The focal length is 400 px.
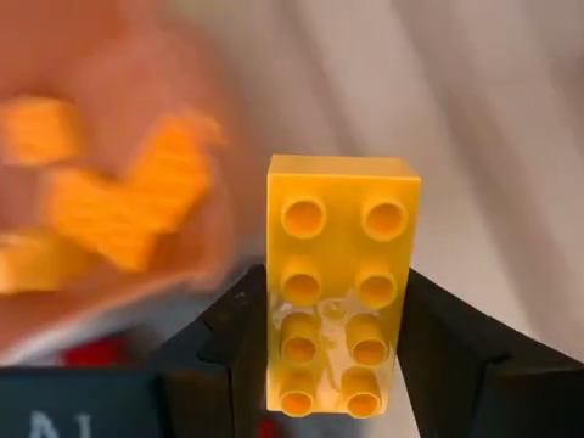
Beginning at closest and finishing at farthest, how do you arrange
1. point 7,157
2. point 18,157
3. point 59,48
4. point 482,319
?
1. point 482,319
2. point 59,48
3. point 18,157
4. point 7,157

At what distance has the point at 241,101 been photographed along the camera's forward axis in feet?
0.659

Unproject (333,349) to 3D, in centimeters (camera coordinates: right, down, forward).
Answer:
(1.0, 3.0, 9.0)

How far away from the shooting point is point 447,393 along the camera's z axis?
0.231 feet

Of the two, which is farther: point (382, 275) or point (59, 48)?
point (59, 48)

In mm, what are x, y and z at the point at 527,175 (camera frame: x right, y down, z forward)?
(103, -19, 171)

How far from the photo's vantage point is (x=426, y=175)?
0.602ft

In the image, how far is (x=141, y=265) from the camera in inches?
8.26

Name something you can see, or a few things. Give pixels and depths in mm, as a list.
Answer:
- yellow block [342,208]: 79 mm

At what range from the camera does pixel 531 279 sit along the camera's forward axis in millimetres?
180

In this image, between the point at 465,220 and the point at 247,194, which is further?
the point at 247,194

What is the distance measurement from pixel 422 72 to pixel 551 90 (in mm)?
53

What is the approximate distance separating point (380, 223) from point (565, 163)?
0.439 ft

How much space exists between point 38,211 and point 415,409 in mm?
256

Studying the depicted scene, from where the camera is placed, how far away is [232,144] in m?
0.207

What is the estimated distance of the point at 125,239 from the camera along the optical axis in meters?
0.209

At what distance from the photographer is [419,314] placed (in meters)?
0.082

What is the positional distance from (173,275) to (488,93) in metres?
0.162
